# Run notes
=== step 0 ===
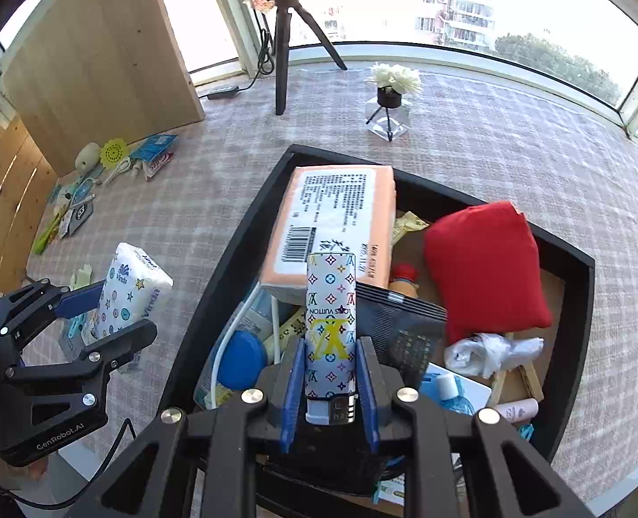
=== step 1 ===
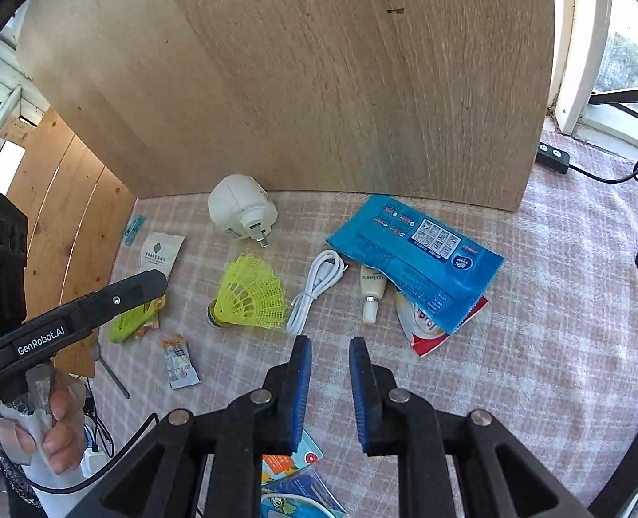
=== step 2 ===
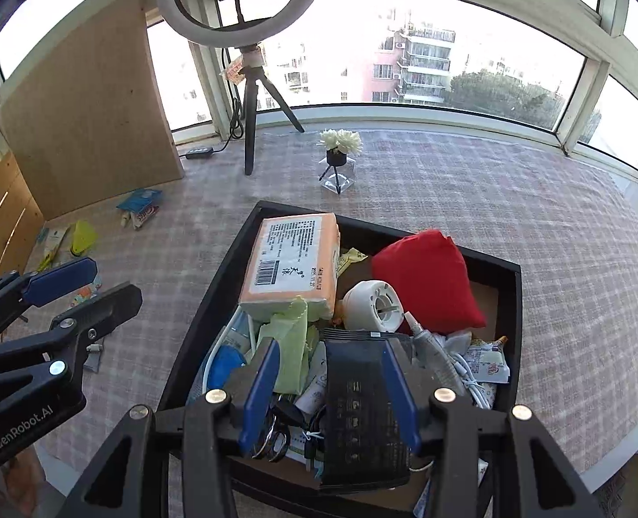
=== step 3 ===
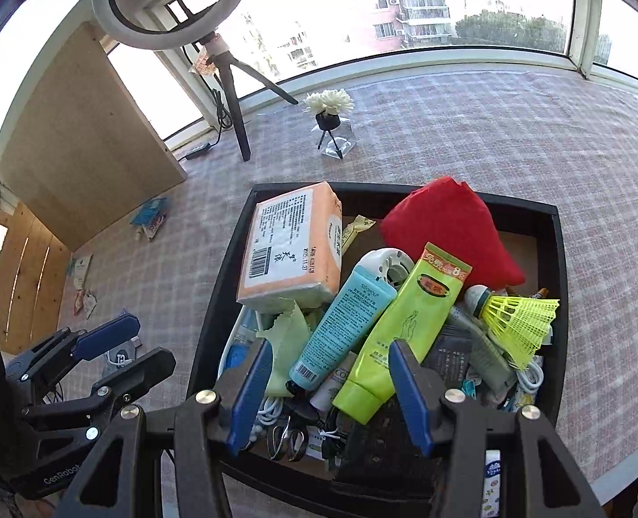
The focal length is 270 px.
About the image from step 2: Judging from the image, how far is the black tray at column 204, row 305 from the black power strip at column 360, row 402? 7.7 inches
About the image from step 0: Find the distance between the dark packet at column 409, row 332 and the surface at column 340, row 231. 3.2 inches
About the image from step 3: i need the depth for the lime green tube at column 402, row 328 7.3 inches
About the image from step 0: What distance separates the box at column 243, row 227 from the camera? 9.8 inches
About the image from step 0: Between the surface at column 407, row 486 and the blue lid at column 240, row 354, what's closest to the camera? the surface at column 407, row 486
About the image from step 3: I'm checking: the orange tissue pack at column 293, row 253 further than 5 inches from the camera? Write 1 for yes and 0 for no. 1
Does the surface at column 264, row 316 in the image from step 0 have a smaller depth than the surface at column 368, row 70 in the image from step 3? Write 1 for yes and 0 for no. 1
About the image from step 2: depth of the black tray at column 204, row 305 11.2 inches
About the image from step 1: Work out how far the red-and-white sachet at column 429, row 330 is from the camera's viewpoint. 7.2 inches
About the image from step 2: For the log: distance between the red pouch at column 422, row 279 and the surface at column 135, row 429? 10.9 inches
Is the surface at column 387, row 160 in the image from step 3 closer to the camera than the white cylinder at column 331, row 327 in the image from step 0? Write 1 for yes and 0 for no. 0
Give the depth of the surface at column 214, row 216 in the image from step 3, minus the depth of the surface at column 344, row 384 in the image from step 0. 11.6 inches
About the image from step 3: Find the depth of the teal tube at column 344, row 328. 7.9 inches
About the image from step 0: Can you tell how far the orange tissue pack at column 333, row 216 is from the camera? 7.7 inches
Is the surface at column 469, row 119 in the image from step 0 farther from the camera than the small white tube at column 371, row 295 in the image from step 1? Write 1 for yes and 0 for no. 1
